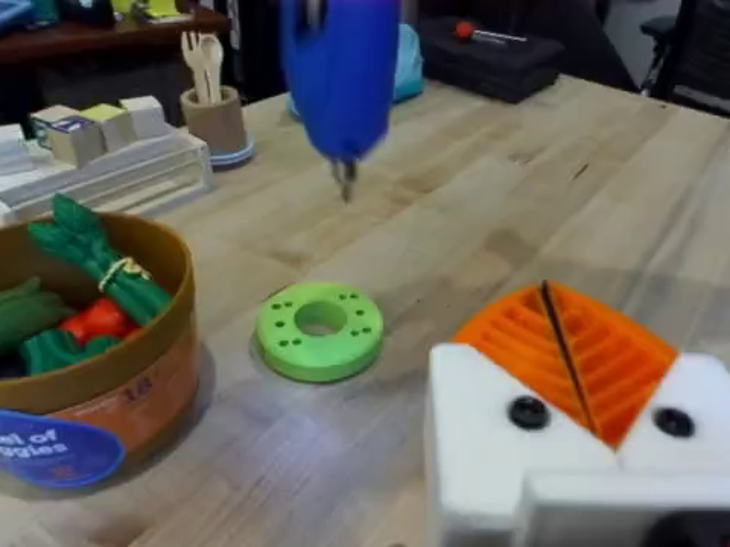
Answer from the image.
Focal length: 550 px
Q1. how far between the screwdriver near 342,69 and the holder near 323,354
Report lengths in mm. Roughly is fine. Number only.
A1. 211

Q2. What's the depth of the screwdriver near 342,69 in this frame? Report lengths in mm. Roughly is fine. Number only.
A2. 199

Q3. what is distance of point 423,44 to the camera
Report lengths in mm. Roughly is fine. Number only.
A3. 849

